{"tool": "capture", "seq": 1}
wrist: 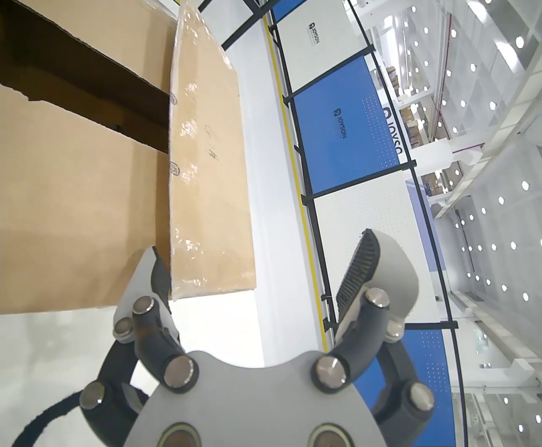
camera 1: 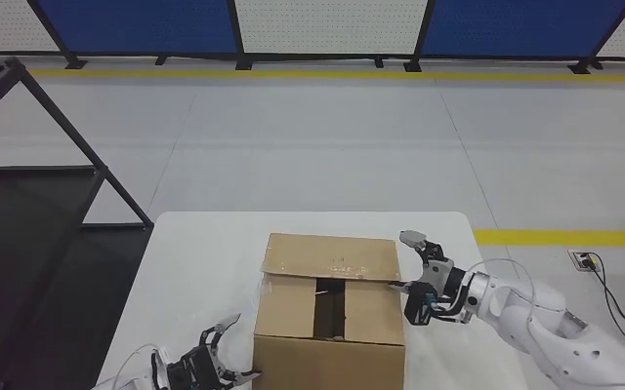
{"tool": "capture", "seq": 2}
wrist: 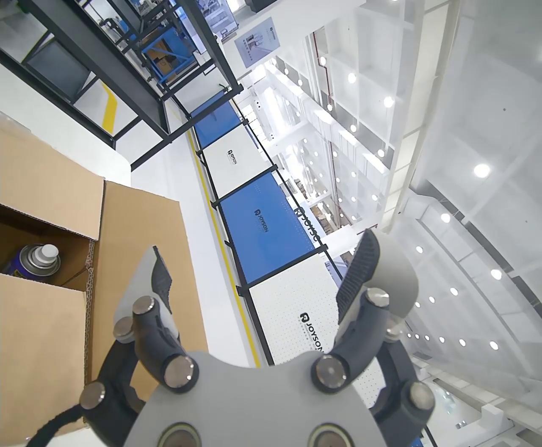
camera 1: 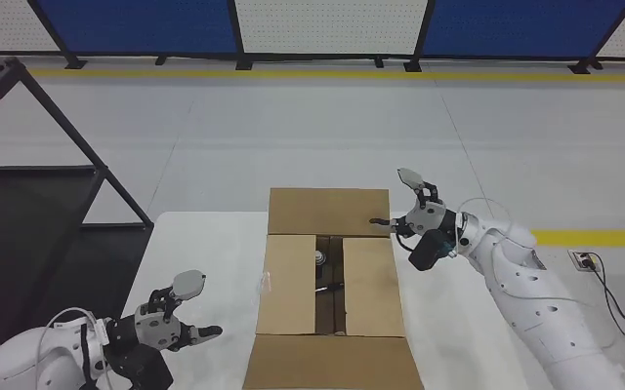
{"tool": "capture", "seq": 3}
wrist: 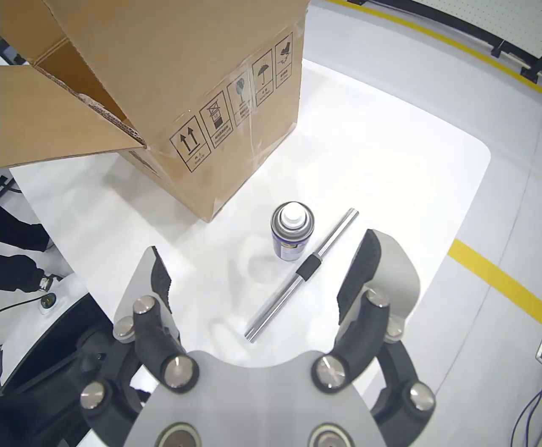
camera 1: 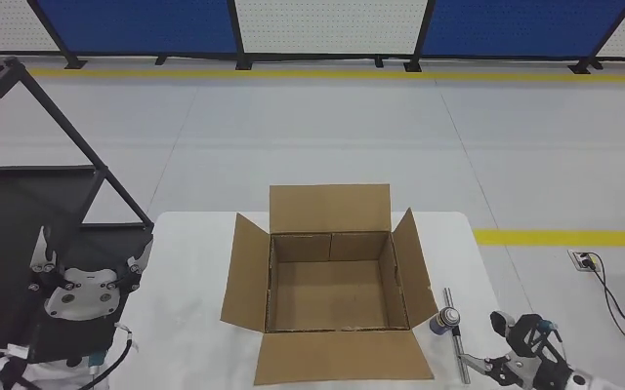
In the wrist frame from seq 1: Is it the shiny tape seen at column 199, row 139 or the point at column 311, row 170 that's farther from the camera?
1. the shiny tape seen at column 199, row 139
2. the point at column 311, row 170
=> 2
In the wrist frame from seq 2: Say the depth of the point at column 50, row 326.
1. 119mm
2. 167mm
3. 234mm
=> 2
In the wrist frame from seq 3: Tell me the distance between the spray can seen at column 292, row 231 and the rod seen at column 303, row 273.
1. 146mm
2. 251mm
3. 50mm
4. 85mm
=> 4
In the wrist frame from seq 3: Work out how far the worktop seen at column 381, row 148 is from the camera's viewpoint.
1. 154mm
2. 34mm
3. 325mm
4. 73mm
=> 3
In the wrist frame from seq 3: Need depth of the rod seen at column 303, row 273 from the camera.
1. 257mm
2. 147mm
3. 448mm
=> 1
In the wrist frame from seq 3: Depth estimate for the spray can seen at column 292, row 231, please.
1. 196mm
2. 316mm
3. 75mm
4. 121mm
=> 1
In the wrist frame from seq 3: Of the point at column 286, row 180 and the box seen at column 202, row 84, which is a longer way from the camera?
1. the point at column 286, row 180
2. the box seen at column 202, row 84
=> 1
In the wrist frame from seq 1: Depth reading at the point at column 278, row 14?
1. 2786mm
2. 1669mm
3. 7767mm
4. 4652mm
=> 1
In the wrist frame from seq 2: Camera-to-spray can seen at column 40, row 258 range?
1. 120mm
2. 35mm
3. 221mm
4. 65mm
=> 3
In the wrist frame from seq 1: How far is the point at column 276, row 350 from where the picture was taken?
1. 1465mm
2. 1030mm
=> 1
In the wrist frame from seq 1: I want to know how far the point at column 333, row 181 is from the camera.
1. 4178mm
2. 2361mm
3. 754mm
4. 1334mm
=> 2
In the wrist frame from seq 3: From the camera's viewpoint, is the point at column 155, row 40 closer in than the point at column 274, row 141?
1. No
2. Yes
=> 2
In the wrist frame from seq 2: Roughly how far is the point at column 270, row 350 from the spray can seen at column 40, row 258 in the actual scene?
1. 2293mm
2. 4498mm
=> 1
